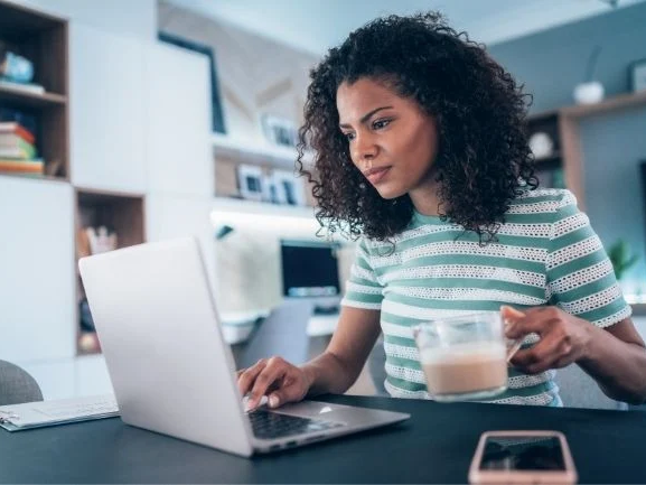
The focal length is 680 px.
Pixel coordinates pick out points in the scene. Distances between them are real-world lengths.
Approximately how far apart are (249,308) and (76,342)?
1674mm

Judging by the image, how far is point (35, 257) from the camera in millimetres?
2968

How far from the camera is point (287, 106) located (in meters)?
5.19

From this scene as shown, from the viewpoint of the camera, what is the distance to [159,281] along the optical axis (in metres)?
0.75

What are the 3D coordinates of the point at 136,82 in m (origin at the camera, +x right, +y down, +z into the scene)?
(-0.96, -0.82, 3.47)

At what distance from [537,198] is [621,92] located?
13.5ft

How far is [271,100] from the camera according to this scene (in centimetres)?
506

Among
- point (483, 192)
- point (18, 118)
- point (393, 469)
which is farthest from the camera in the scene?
point (18, 118)

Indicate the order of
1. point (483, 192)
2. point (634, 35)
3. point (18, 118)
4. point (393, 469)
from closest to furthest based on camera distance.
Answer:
1. point (393, 469)
2. point (483, 192)
3. point (18, 118)
4. point (634, 35)

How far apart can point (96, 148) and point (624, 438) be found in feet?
9.73

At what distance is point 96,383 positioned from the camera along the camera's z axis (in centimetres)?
317

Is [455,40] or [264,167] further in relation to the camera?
[264,167]

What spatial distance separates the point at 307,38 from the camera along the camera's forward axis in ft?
17.3

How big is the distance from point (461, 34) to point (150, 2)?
277 cm

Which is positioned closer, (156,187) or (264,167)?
(156,187)

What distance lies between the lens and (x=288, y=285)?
4521 mm

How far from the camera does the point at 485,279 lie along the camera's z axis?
48.1 inches

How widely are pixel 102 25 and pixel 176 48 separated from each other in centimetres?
41

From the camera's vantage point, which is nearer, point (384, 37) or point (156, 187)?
point (384, 37)

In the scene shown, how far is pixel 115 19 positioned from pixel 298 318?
1.88 meters

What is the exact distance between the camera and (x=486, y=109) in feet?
4.36

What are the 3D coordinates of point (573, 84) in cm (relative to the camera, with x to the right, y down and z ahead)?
(188, -118, 508)

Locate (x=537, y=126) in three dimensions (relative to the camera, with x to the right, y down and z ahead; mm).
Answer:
(1655, -896, 5212)
